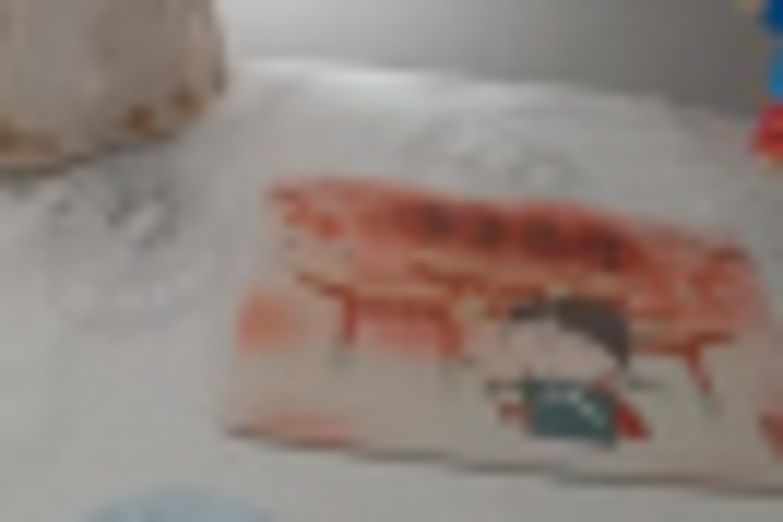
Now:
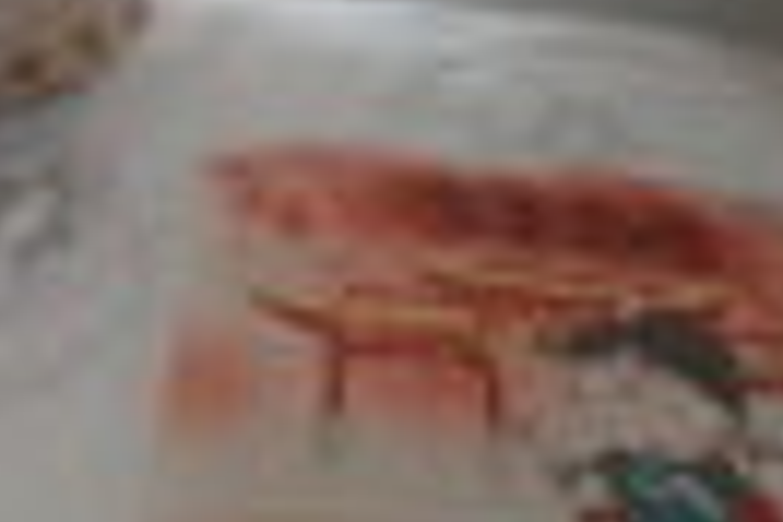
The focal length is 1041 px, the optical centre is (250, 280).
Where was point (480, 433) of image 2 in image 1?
[440, 360]
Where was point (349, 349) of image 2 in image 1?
[360, 309]
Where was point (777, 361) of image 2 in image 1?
[660, 329]
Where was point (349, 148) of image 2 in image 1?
[370, 182]
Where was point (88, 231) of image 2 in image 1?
[187, 231]
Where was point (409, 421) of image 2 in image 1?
[394, 352]
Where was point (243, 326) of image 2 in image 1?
[290, 292]
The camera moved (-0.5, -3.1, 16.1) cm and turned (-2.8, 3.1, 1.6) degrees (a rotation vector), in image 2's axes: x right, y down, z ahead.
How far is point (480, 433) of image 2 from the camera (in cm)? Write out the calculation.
Same point in image 1: (440, 360)
Lens distortion: small
Without the rotation = (440, 360) rotated by (2.8, -3.1, -1.6) degrees = (383, 304)
Parallax in y = 304 - 433 = -129 px
Pixels from centre = 304 - 280 = 24 px
Depth = (focal length * move down - pixels from centre * move ahead) / parallax = (1041 * (-3.1) - 24 * 16.1) / (-129) = (-3227.1 - 386.4) / (-129) = -3613.5 / (-129) = 28.0 cm
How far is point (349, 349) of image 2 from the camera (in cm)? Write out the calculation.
Same point in image 1: (360, 309)
Lens distortion: small
Without the rotation = (360, 309) rotated by (2.8, -3.1, -1.6) degrees = (303, 256)
Parallax in y = 256 - 349 = -93 px
Pixels from centre = 256 - 280 = -24 px
Depth = (focal length * move down - pixels from centre * move ahead) / parallax = (1041 * (-3.1) - (-24) * 16.1) / (-93) = (-3227.1 - (-386.4)) / (-93) = -2840.7 / (-93) = 30.5 cm
